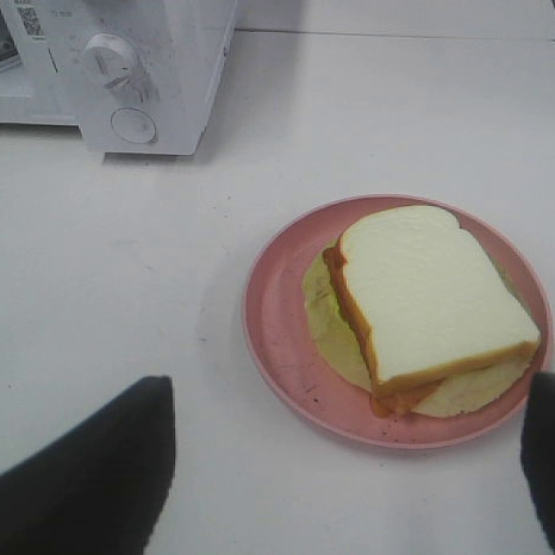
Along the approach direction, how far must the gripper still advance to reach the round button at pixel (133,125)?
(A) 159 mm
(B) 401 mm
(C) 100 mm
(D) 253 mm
B
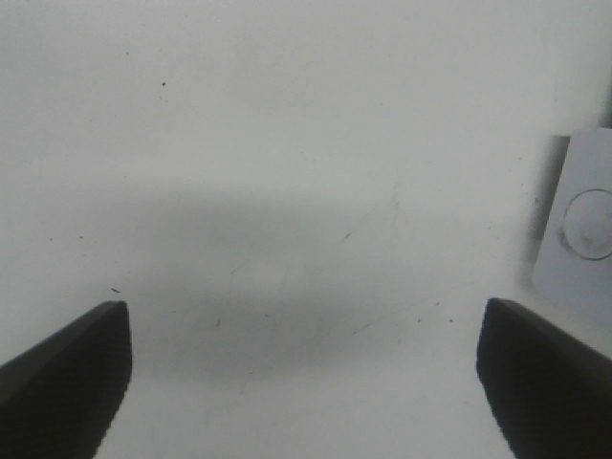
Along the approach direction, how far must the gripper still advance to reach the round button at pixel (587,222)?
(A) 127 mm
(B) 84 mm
A
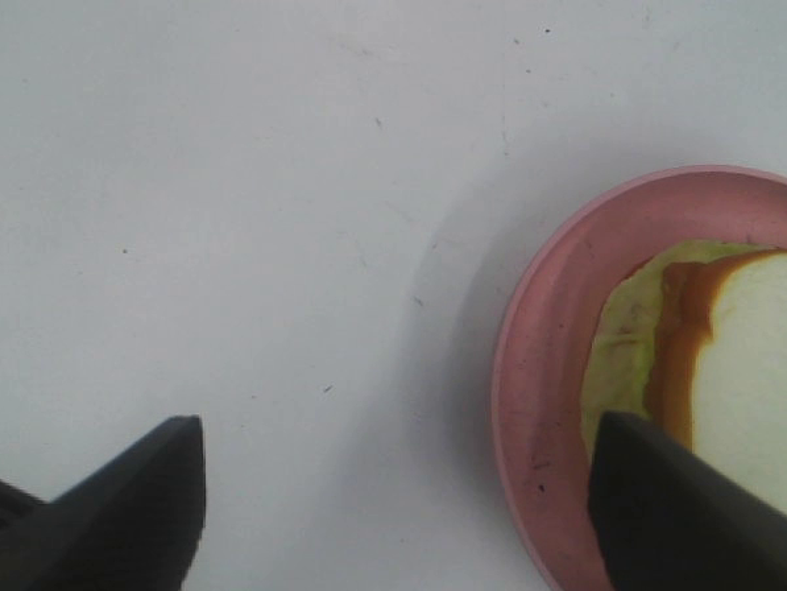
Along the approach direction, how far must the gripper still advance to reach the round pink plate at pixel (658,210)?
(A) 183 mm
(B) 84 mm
A
